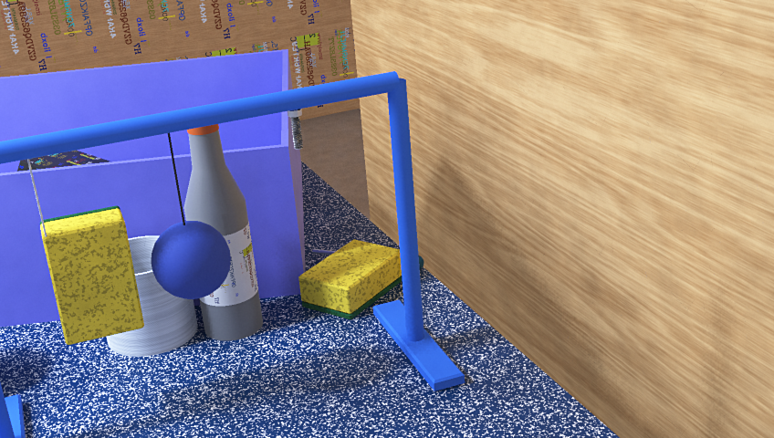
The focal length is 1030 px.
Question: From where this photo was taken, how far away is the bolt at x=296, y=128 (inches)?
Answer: Approximately 34.6 inches.

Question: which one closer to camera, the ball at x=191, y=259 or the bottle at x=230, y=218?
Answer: The nearer one is the ball.

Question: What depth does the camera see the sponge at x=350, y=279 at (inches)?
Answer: The sponge at x=350, y=279 sits about 41.9 inches away.

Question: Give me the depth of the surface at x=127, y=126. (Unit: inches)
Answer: I'd estimate 32.2 inches.

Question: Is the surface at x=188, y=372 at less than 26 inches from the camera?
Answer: nope

